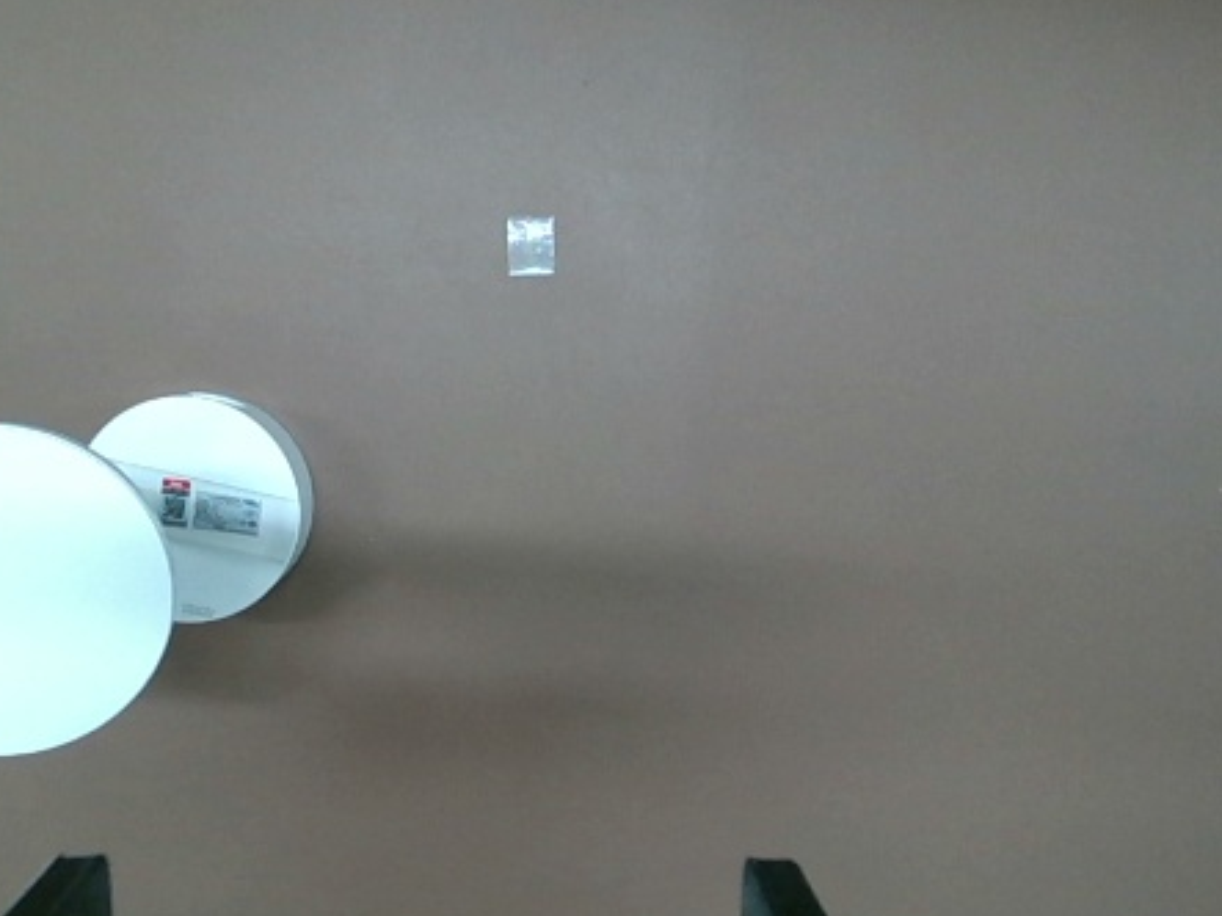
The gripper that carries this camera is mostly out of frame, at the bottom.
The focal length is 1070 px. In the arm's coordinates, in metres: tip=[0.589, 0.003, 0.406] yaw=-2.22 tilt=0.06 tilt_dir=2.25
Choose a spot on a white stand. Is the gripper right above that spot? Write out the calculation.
White stand: at (216, 467)
Going straight down, the gripper lands at: (488, 485)
Offset right in the picture ≈ -0.137 m
Offset up in the picture ≈ 0.017 m
Picture right, in the arm's axes = (cos(yaw), sin(yaw)) = (cos(-2.22), sin(-2.22)) = (-0.605, -0.797)
Picture up, in the arm's axes = (-sin(yaw), cos(yaw)) = (0.797, -0.605)
Move = offset right × picture right + offset up × picture up = -0.137 × (-0.605, -0.797) + 0.017 × (0.797, -0.605) = (0.096, 0.099) m
New position = tip + move = (0.589, 0.003) + (0.096, 0.099) = (0.685, 0.102) m
Distance to move = √(0.096² + 0.099²) = 0.138 m
Lined up (within 0.02 m)? 0.138 ≥ 0.02, so no
